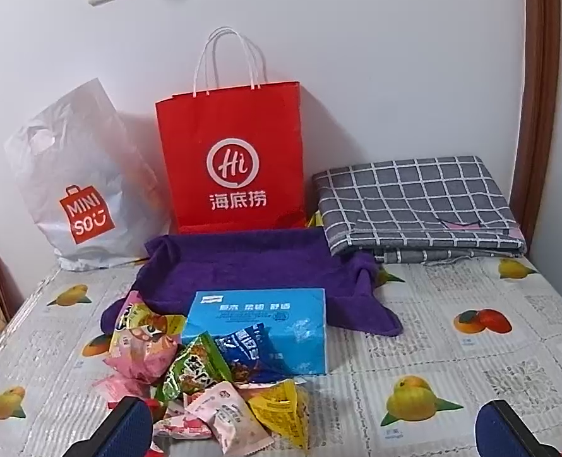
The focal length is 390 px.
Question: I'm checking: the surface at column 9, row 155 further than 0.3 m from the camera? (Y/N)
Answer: Y

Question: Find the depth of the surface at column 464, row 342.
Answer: Close to 0.412 m.

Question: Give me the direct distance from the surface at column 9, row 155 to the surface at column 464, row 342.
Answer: That's roughly 0.794 m.

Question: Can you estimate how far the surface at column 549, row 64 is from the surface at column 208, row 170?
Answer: Close to 0.667 m.

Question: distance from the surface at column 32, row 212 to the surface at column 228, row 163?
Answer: I get 0.386 m.

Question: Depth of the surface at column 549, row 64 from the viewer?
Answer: 0.575 m, roughly.

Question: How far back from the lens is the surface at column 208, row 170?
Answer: About 0.628 m from the camera.

